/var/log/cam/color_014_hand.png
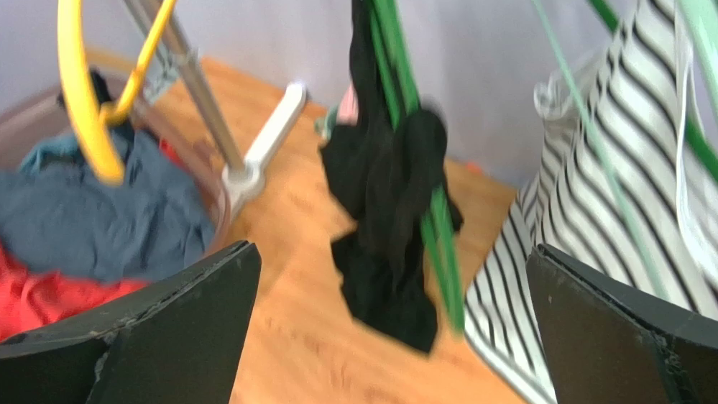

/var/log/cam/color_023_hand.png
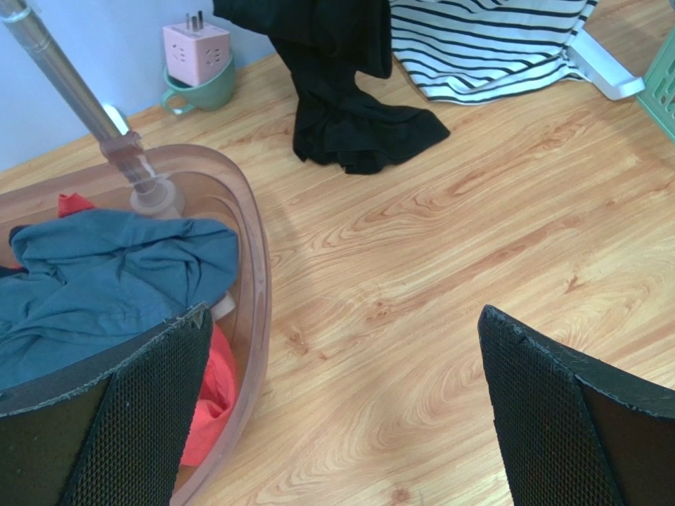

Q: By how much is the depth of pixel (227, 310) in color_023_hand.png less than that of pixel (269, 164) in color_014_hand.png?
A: 10.2 inches
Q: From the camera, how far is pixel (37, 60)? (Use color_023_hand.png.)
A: 14.6 inches
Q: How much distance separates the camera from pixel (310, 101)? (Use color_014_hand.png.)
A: 30.8 inches
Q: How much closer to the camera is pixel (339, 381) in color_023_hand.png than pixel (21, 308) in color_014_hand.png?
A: 3.7 inches
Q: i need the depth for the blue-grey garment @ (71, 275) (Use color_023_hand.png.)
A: 18.2 inches
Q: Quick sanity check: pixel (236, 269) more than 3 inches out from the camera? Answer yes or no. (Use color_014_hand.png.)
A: yes
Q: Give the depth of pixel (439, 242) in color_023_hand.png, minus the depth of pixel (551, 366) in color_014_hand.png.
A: 14.7 inches
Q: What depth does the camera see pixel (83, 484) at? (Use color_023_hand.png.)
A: 3.0 inches
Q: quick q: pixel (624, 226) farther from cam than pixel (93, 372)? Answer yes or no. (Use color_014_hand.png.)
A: yes
